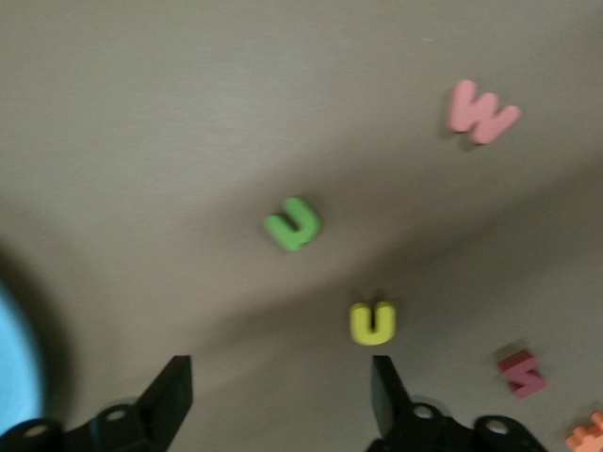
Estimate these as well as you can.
How far do you reckon point (105, 175) is from point (90, 330) (cm)? Leave out the unit.
9.1
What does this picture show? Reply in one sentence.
Colourful toy letters are scattered on a plain greyish surface, with a black robot gripper at the bottom and part of a rounded blue object at the left edge.
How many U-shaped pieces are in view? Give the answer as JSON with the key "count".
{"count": 2}
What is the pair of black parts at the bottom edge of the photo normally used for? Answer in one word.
Gripping
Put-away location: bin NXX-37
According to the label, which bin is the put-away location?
The put-away location is bin NXX-37.
